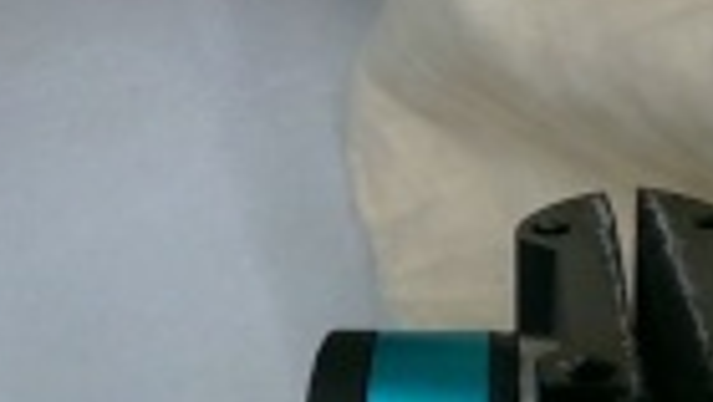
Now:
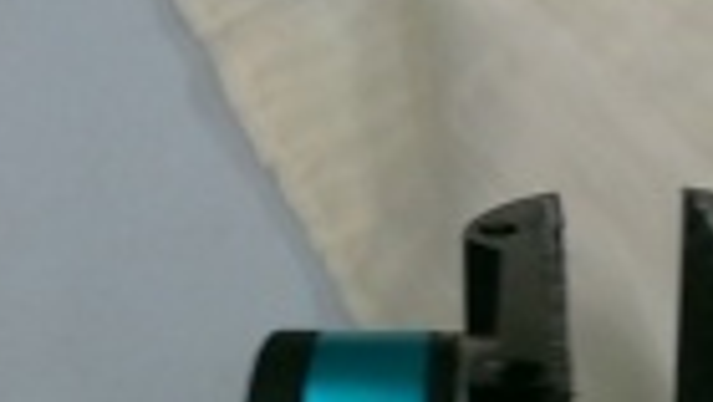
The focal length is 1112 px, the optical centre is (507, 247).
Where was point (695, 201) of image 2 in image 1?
on the gripper
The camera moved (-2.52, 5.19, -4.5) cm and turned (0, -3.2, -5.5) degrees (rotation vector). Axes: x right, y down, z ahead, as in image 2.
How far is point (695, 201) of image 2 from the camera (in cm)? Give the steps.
In image 1: it moves with the camera, so can't triangulate
Depth ≈ 10.2 cm
